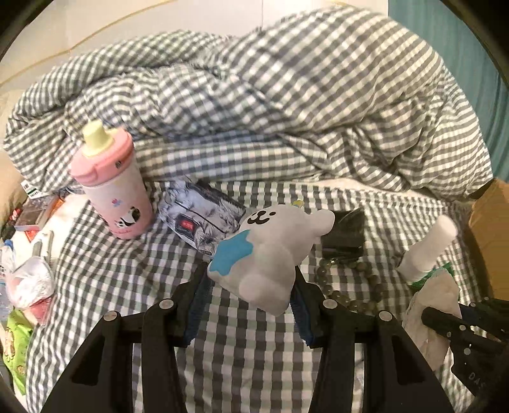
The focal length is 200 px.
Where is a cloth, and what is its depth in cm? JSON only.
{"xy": [197, 211], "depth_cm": 22.1}
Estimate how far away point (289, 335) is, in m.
0.16
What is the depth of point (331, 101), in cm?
21.4
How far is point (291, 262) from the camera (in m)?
0.08
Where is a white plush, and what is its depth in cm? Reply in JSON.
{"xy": [253, 264], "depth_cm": 8.0}
